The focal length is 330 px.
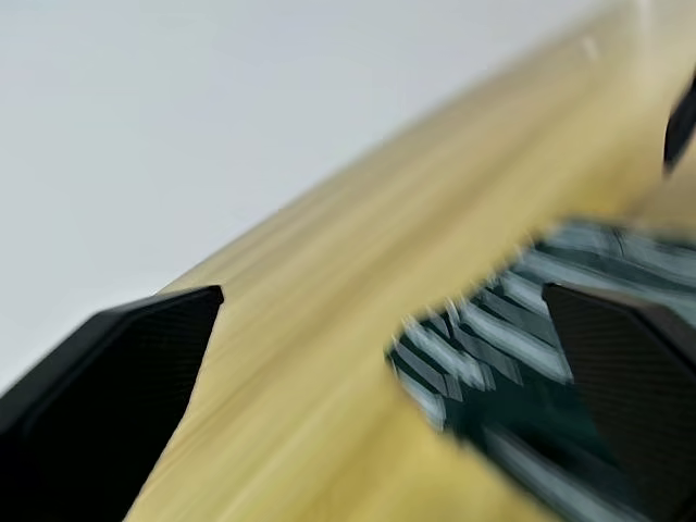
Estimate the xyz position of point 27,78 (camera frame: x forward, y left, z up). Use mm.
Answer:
(415, 422, 263)

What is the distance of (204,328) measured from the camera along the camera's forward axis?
87 millimetres

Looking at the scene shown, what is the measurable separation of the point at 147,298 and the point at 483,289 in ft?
0.920

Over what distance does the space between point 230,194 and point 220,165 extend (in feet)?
0.162

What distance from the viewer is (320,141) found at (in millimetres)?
652

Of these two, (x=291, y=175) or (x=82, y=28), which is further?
(x=291, y=175)

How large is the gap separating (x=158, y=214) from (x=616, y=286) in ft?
1.991

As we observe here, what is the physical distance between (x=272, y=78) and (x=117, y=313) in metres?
0.636

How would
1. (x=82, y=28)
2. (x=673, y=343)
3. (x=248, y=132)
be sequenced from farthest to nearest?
(x=248, y=132) → (x=82, y=28) → (x=673, y=343)

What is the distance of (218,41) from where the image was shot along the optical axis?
0.519 meters

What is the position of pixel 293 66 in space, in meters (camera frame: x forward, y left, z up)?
(0.587, 0.105, 0.381)

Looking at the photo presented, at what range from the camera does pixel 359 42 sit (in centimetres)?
62.9

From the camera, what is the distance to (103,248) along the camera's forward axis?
51.3 cm

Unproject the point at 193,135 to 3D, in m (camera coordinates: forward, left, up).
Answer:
(0.539, 0.260, 0.238)

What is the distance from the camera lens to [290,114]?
61.1cm

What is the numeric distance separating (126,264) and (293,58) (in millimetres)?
454

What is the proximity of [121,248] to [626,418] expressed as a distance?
0.630m

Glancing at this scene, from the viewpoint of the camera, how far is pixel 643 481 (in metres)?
0.060

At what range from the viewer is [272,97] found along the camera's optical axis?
586 mm

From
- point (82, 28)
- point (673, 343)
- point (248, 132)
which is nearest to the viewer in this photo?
point (673, 343)

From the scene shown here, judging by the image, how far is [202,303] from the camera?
87 mm

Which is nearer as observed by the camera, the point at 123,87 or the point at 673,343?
the point at 673,343
